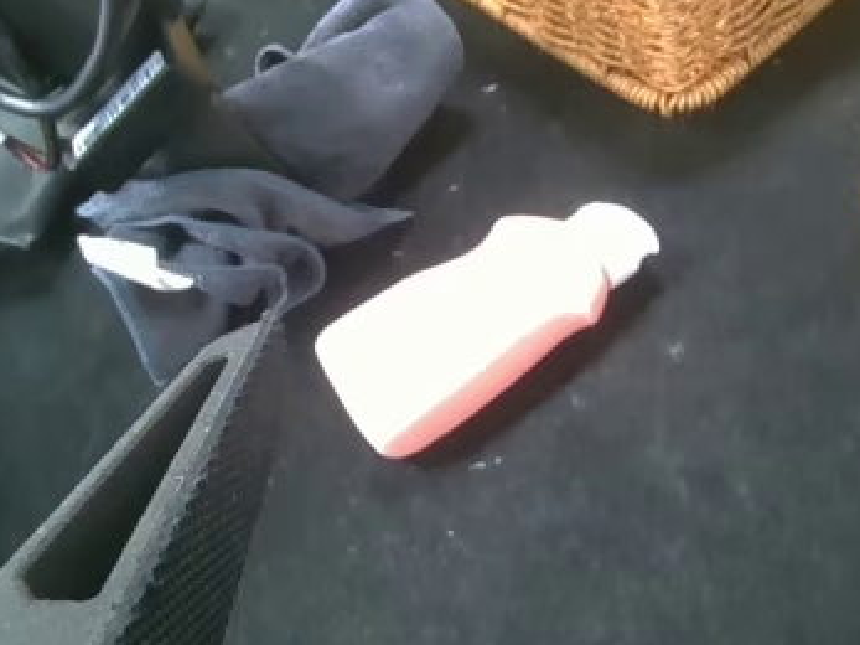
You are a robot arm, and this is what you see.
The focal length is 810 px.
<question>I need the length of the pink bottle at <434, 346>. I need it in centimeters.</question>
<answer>11.6 cm</answer>
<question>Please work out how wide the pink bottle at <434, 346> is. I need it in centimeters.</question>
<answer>4.4 cm</answer>
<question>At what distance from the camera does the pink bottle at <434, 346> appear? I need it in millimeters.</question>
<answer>255 mm</answer>
